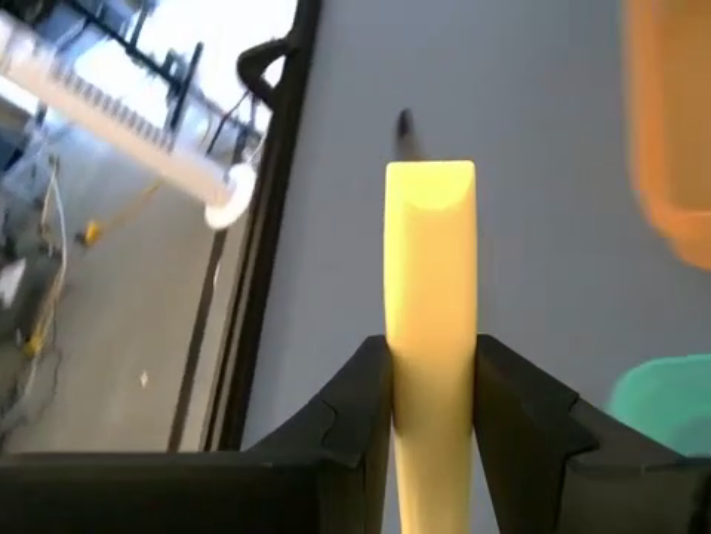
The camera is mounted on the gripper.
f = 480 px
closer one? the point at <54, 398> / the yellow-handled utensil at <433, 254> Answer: Going with the yellow-handled utensil at <433, 254>.
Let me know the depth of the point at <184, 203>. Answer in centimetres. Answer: Somewhere near 234.0 cm.
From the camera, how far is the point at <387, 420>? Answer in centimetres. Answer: 8.4 cm.
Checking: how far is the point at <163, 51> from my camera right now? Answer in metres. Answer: The depth is 2.907 m.
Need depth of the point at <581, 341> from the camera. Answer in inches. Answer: Depth: 8.6 in.
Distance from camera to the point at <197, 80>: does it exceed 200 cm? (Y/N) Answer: Y.
